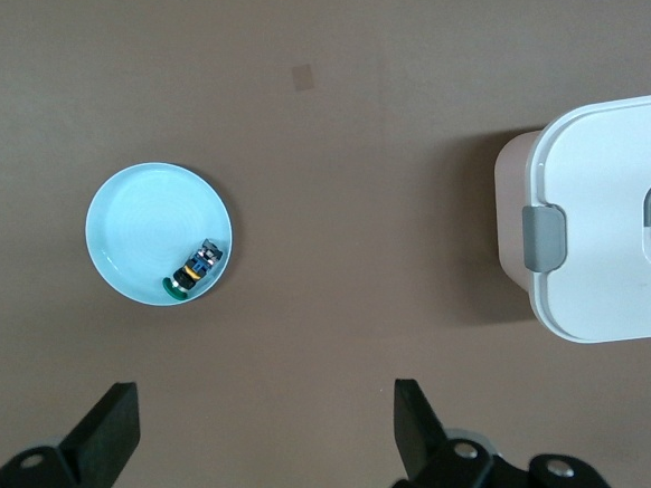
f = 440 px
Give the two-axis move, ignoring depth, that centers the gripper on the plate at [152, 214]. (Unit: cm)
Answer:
17.6 cm to the left / 4.0 cm up
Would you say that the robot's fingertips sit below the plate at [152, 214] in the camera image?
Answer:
yes
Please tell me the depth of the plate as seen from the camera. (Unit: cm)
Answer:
about 55.9 cm
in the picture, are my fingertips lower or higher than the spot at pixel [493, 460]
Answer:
higher
